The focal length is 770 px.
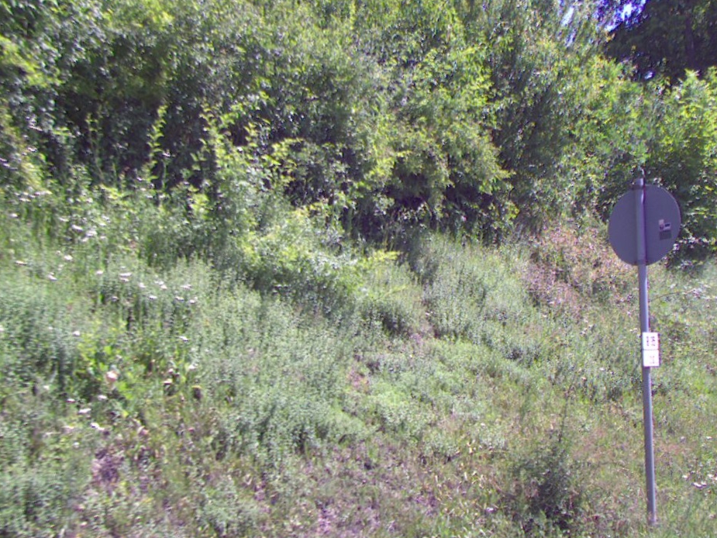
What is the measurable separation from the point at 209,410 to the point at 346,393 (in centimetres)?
129

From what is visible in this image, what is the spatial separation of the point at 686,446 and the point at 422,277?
312 centimetres

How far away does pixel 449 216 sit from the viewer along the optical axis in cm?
1027

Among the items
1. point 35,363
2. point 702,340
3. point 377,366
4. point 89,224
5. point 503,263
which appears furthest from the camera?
point 702,340

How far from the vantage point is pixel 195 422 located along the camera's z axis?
15.2ft

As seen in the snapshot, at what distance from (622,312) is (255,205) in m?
5.06

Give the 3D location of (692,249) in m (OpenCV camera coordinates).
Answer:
(5.96, -0.33, 14.02)

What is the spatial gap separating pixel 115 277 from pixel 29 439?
1.65m

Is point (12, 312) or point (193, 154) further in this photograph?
point (193, 154)

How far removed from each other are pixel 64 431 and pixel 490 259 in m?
6.47

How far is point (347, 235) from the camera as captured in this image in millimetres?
7971

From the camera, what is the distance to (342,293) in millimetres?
6977

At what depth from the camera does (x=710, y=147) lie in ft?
47.3

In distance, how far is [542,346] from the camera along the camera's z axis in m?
7.99

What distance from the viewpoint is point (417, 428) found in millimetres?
5597

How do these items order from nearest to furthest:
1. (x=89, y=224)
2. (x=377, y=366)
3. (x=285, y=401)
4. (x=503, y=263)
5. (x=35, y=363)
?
(x=35, y=363) → (x=285, y=401) → (x=89, y=224) → (x=377, y=366) → (x=503, y=263)

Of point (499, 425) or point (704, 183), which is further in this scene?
point (704, 183)

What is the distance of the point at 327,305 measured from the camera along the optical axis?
659 centimetres

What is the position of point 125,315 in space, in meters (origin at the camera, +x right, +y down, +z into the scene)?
(-1.66, 0.31, 5.40)

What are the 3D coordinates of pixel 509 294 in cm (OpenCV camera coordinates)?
(169, 28, 868)

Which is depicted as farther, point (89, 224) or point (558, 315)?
point (558, 315)

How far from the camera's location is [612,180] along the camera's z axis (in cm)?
1540

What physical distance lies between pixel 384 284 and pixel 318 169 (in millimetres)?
1597
